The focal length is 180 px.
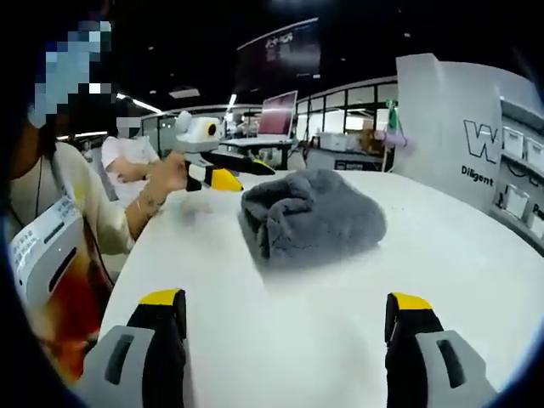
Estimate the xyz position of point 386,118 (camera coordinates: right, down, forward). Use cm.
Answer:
(215.1, -193.2, 290.0)

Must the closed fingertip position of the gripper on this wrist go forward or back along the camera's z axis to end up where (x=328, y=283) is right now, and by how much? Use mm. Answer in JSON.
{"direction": "forward", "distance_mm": 57}

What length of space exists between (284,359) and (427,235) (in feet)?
1.127

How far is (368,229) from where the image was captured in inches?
8.76

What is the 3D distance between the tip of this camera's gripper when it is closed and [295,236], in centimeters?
7.0

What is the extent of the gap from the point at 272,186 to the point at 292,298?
15.3 cm

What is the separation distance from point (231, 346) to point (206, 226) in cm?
21.9

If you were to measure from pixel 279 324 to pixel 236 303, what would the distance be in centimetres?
4.7

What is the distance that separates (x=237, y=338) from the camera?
0.388 ft

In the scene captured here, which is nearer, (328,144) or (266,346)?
(266,346)

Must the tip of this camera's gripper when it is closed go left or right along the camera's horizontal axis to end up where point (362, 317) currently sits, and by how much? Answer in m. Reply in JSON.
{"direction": "right", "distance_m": 0.065}

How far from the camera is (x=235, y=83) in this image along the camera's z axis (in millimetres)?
875

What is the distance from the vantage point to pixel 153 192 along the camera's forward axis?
0.956ft

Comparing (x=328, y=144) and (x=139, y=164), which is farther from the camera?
(x=328, y=144)

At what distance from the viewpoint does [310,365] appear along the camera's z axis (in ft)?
0.321

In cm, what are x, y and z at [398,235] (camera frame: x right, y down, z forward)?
(21.5, 4.3, 28.2)

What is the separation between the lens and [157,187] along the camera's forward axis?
0.955 feet

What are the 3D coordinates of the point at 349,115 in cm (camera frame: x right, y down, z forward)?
(171.0, -245.1, 385.6)

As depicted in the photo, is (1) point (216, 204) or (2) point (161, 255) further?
(1) point (216, 204)

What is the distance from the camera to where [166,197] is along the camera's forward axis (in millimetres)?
311

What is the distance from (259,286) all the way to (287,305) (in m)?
0.038

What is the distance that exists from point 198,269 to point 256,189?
0.144m

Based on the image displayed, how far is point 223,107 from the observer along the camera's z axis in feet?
16.642

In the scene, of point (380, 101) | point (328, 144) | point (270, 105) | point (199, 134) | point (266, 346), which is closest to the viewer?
point (266, 346)

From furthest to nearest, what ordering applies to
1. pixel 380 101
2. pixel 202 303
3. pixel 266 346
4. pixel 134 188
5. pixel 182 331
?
pixel 380 101 → pixel 134 188 → pixel 202 303 → pixel 266 346 → pixel 182 331

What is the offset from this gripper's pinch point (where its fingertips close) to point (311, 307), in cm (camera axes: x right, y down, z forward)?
(1.7, 3.6, 2.7)

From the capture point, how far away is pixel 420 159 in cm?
195.0
